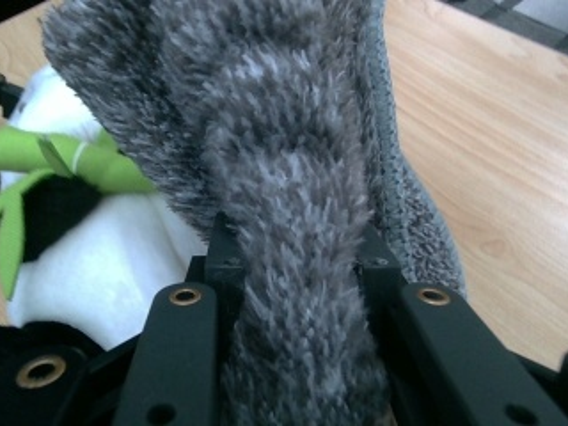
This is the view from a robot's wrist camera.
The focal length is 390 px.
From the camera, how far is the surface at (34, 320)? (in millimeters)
134 mm.
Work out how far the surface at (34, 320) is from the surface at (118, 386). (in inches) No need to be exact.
4 in.
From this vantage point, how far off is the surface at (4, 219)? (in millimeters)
130 mm.
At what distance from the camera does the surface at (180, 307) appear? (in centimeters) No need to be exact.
7 cm.
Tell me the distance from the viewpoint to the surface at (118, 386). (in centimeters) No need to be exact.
7 cm.
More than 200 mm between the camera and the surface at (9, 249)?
Nope.
